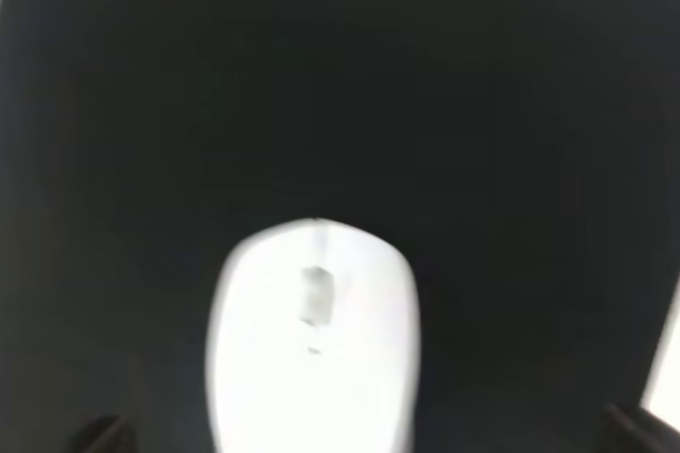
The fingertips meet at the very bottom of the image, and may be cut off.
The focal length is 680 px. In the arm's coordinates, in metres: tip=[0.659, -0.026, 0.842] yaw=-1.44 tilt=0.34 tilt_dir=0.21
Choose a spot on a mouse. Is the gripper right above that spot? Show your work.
Mouse: at (313, 365)
Where the gripper would land: (352, 345)
Gap right in the image ~ -0.013 m
Gap up in the image ~ -0.006 m
Image right, in the arm's axes = (cos(yaw), sin(yaw)) = (cos(-1.44), sin(-1.44)) = (0.130, -0.991)
Image up, in the arm's axes = (-sin(yaw), cos(yaw)) = (0.991, 0.130)
Move = gap right * image right + gap up * image up = -0.013 * (0.130, -0.991) + (-0.006) * (0.991, 0.130) = (-0.008, 0.012) m
New position = tip + move = (0.659, -0.026) + (-0.008, 0.012) = (0.651, -0.014) m
Length of the move = sqrt((-0.008)**2 + 0.012**2) = 0.014 m
Lined up (within 0.02 m)? 0.014 < 0.02, so yes
